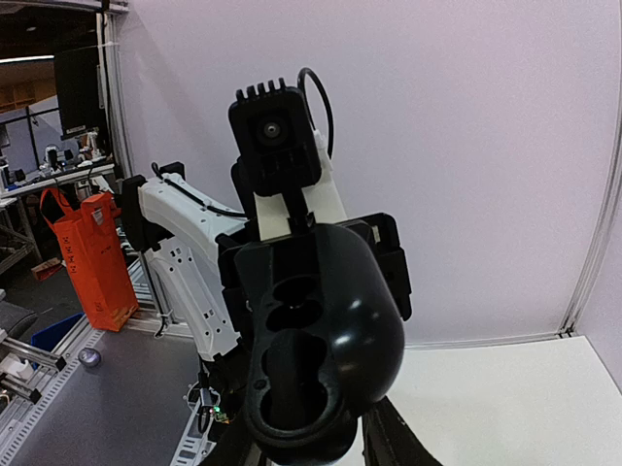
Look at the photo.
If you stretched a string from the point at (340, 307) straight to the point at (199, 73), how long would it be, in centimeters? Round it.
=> approx. 59 cm
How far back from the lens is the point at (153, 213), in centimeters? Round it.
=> approx. 39 cm
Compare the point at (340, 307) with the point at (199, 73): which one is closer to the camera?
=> the point at (340, 307)
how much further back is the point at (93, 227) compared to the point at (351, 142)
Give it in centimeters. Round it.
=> approx. 10 cm
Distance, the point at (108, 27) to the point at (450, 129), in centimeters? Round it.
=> approx. 66 cm
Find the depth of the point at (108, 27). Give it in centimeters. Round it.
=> approx. 46 cm
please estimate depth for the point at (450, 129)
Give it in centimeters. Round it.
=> approx. 52 cm
